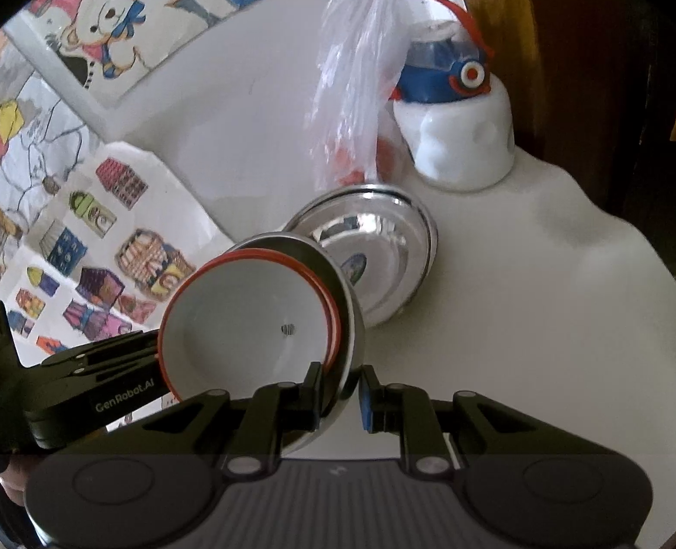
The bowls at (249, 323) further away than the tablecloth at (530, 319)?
no
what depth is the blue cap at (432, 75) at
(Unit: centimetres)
roughly 20.8 centimetres
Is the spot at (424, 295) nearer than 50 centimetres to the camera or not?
yes
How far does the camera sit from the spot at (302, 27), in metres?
roughly 0.252 metres
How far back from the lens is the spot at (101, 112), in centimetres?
roughly 22.0 centimetres
